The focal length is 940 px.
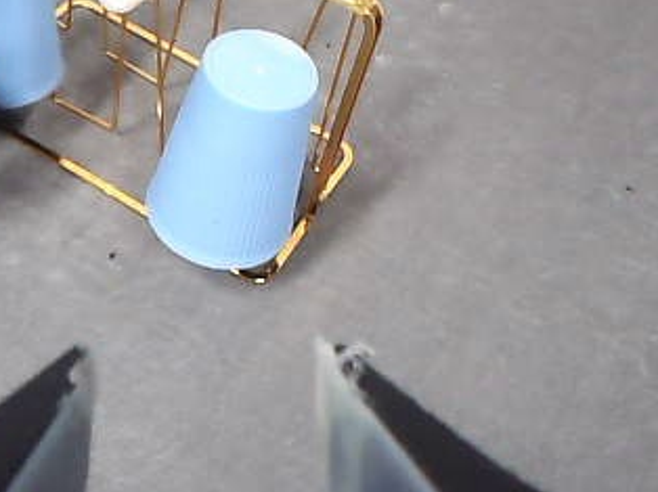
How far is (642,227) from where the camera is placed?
637 millimetres

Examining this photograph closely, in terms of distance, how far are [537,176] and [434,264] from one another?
110mm

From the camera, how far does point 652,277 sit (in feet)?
2.021

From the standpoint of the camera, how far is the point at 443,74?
0.676 meters

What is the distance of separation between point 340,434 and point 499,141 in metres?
0.550

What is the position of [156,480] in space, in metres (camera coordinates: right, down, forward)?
(-0.086, 0.116, 0.469)

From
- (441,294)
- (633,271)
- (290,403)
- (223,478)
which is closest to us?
(223,478)

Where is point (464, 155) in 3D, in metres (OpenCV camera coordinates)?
(0.089, -0.060, 0.637)

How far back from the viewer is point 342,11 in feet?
2.259

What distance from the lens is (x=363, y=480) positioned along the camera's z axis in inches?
4.46

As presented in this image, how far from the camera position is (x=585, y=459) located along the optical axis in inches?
21.02

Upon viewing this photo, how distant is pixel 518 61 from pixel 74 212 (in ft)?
1.139

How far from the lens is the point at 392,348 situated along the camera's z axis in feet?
1.783

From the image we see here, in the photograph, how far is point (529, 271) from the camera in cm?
59.6

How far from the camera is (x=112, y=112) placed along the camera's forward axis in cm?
58.9

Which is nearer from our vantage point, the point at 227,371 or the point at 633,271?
the point at 227,371

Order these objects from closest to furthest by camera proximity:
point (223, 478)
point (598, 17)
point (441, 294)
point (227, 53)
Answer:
1. point (227, 53)
2. point (223, 478)
3. point (441, 294)
4. point (598, 17)

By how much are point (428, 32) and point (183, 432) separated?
14.19 inches

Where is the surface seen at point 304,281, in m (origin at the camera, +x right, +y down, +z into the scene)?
(-0.014, 0.021, 0.554)

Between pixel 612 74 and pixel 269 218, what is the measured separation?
35.2cm

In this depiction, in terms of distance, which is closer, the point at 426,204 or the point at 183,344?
the point at 183,344

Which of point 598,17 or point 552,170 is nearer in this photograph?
point 552,170

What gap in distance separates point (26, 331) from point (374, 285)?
0.201 meters
